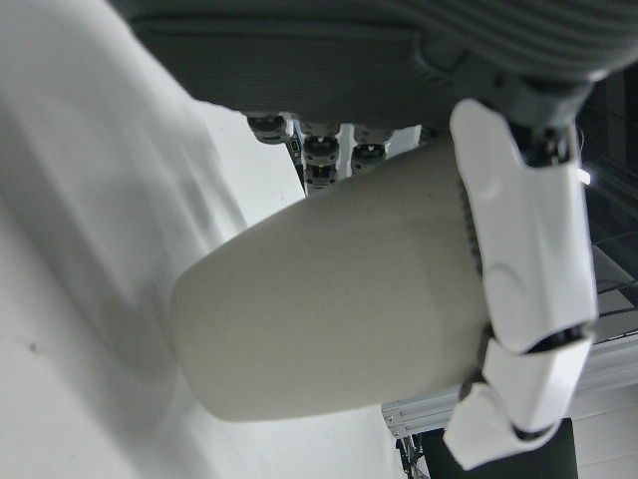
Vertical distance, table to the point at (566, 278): 11.1 cm
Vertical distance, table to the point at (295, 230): 6.3 cm
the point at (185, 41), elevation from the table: 6.2 cm
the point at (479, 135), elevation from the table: 10.4 cm
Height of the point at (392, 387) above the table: 7.5 cm
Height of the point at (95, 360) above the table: 0.0 cm
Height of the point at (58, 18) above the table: 0.0 cm
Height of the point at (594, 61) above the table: 11.7 cm
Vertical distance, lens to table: 8.6 cm
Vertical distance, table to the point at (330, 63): 8.4 cm
